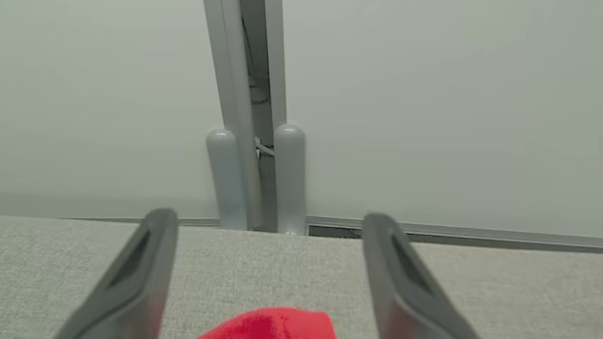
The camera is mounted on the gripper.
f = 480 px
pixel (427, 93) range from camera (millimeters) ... 547
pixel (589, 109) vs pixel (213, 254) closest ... pixel (213, 254)
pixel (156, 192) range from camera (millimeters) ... 659
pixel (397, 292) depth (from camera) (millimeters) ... 83
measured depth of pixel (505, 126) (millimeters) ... 564
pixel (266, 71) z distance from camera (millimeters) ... 561
